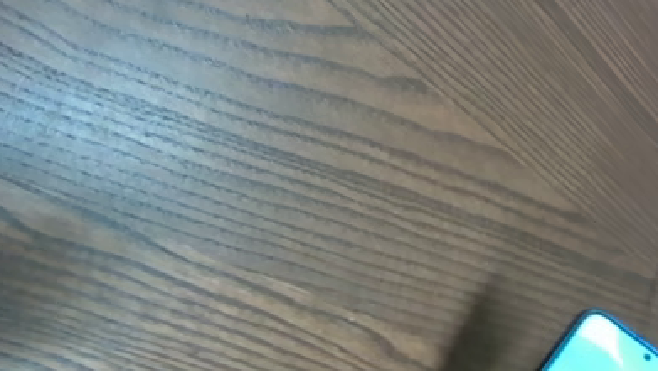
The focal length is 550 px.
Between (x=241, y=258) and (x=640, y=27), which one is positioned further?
(x=640, y=27)

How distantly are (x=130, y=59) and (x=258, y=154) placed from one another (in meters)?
0.064

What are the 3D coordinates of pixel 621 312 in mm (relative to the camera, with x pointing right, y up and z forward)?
(231, -102, 449)

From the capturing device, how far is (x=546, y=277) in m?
0.376

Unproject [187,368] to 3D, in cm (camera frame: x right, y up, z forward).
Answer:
(-5.9, -7.7, 22.0)

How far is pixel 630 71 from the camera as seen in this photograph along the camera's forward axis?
0.405 metres

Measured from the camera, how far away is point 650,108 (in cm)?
42.9

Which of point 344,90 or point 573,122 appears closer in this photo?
point 344,90

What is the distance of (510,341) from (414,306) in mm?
99

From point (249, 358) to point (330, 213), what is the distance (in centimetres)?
7.6

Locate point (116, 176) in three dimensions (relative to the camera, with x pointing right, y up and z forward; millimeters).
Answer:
(-78, 3, 195)

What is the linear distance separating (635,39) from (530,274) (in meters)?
0.179

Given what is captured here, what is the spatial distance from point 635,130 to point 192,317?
0.354 meters

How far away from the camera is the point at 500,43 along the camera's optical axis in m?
0.317

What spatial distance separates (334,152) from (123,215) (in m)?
0.100

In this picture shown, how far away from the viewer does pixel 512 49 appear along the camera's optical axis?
1.062 feet

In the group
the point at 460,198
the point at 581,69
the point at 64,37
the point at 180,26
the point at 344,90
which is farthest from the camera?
the point at 581,69

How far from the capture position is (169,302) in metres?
0.212

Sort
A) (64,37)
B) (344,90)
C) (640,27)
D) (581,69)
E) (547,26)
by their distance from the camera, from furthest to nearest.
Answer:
(640,27) → (581,69) → (547,26) → (344,90) → (64,37)

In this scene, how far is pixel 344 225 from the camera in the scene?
0.863 feet

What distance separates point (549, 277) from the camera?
1.240ft

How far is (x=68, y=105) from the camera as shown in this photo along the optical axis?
18.2cm

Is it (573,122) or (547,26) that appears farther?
(573,122)
